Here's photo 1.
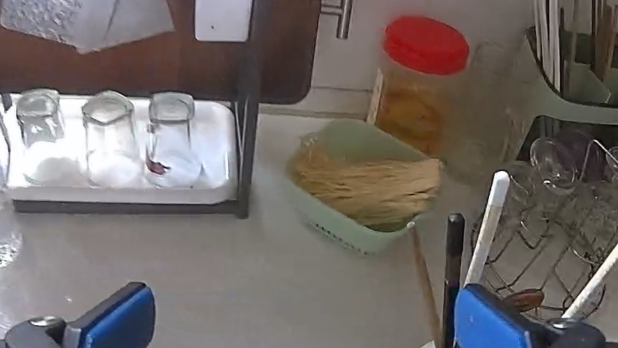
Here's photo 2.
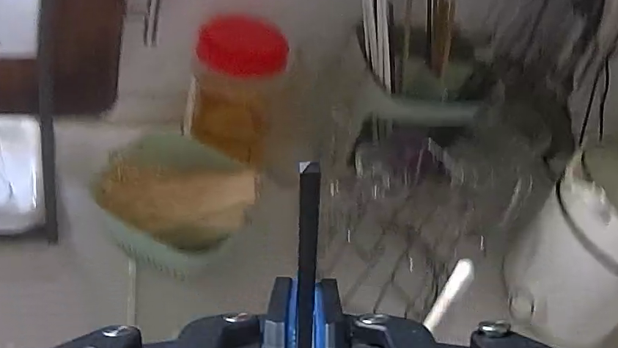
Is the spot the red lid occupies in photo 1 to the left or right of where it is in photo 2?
right

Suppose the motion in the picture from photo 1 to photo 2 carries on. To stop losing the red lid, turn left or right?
left

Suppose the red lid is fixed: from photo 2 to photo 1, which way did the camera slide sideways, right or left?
left

